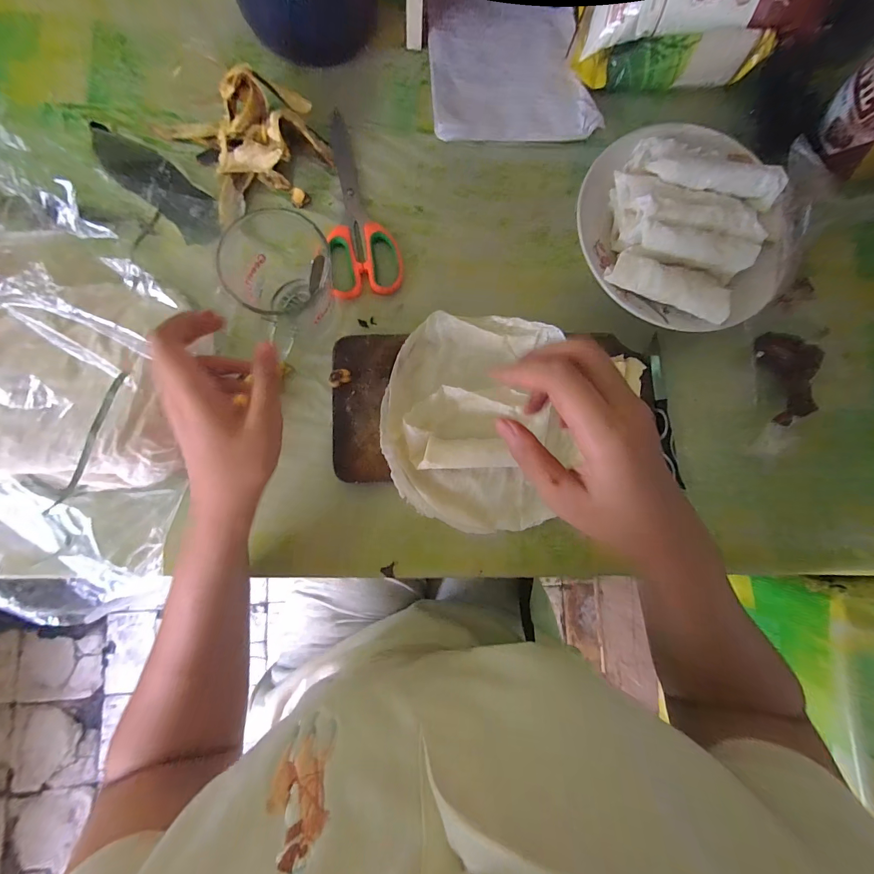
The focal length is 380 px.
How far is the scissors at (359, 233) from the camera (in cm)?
37.4
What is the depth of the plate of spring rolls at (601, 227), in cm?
36.7
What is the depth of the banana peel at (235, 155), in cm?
35.5
